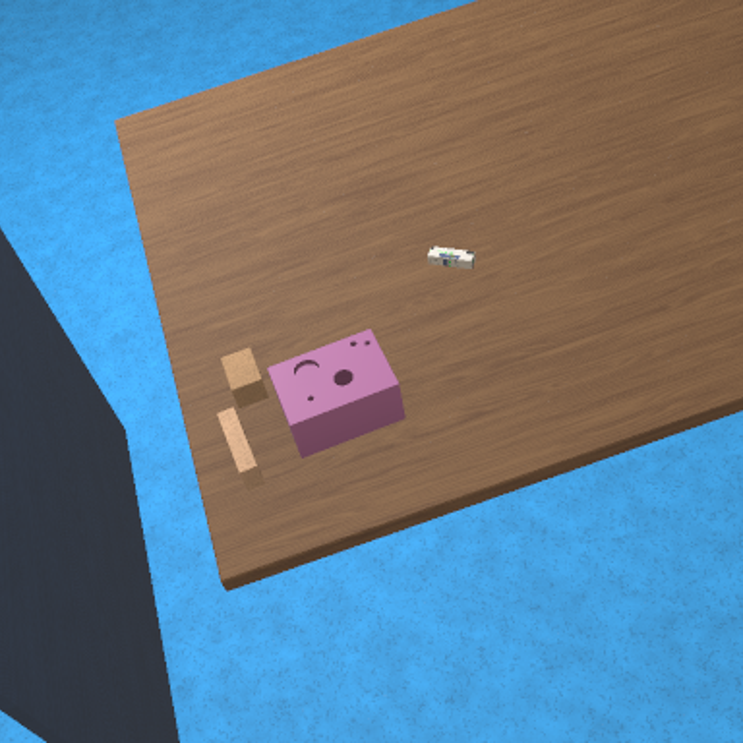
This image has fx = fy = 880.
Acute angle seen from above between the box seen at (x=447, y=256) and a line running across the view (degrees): 18 degrees
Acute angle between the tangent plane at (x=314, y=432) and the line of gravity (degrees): 0 degrees
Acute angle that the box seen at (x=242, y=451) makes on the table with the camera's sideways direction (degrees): 67 degrees
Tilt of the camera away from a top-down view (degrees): 39 degrees
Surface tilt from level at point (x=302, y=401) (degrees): 1 degree
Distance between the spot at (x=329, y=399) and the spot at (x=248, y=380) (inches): 5.5 inches
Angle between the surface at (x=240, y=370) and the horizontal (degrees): 0 degrees
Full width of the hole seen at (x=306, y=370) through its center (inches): 1.3 inches
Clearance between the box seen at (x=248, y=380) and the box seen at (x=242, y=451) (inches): 1.1 inches
